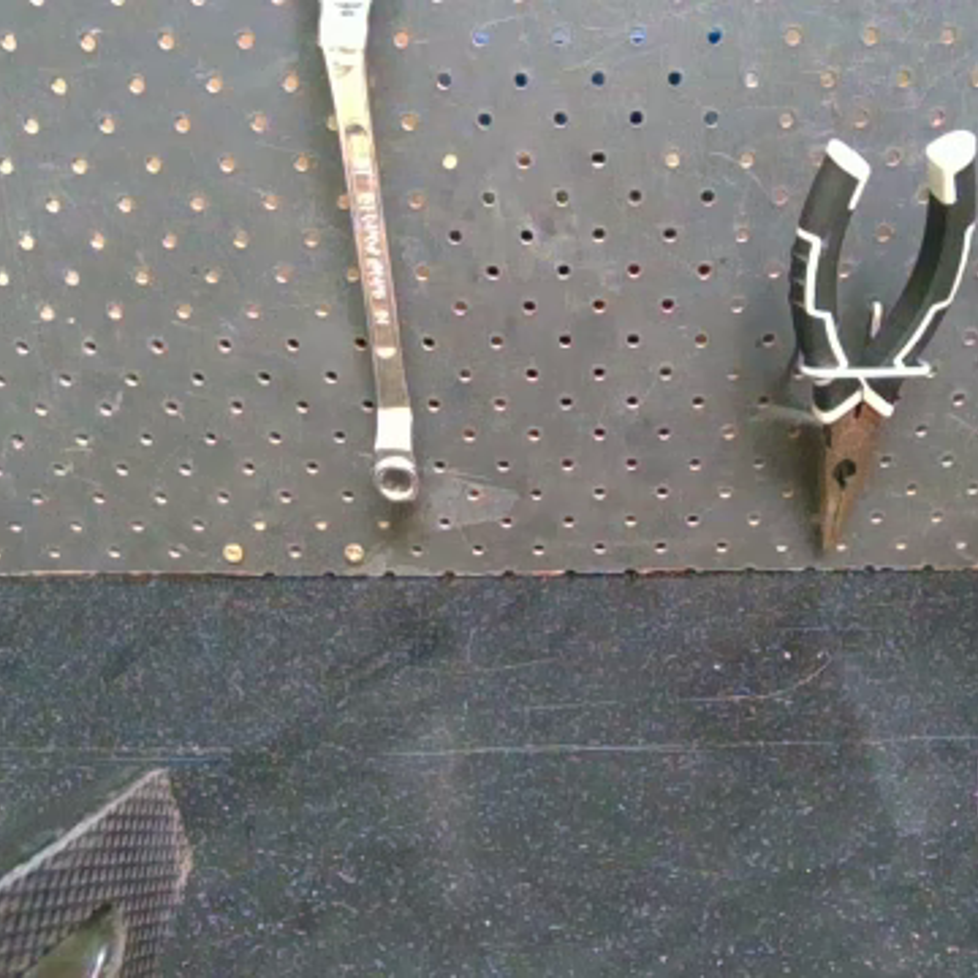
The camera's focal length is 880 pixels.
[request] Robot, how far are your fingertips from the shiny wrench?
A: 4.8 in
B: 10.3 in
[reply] B
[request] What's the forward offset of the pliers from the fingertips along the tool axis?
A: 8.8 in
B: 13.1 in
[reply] A
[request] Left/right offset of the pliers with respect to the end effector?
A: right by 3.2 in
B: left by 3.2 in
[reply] A
